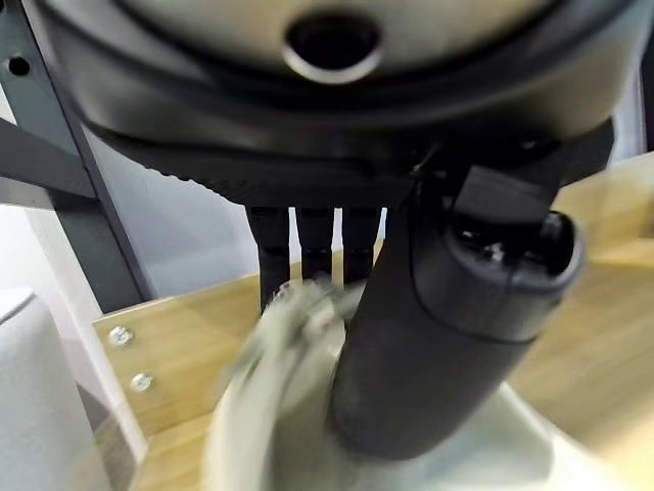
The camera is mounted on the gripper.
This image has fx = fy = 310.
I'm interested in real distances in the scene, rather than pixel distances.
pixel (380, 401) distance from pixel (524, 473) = 2.4 inches
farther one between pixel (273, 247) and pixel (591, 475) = pixel (273, 247)
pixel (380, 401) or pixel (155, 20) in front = pixel (155, 20)
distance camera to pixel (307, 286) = 4.2 inches
